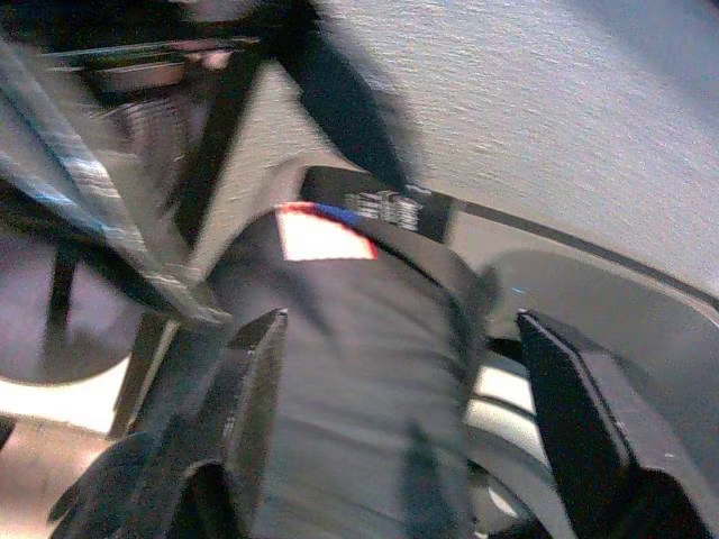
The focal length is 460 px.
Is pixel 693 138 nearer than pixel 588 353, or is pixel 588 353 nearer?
pixel 588 353

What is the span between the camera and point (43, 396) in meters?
0.748

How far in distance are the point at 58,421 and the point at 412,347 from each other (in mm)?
788

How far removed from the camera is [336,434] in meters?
0.147

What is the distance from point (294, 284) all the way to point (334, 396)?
0.054 metres

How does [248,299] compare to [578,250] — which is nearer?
[248,299]

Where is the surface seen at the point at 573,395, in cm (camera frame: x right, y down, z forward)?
(3.9, 2.4, 8.2)

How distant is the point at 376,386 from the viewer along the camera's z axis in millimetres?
165

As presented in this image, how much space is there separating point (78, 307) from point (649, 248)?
0.933m

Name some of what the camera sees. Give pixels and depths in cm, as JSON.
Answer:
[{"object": "garment", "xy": [349, 349], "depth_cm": 17.4}]

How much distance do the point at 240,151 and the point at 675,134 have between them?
0.424 meters

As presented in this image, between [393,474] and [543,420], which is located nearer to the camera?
[543,420]

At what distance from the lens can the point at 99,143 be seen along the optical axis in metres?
0.077

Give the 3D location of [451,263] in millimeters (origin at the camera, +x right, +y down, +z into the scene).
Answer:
(47, 1, 229)

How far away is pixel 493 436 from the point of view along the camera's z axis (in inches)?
15.42

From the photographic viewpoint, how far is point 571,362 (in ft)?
0.276

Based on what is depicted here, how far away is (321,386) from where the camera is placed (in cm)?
16.0

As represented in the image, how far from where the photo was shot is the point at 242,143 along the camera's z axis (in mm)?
430
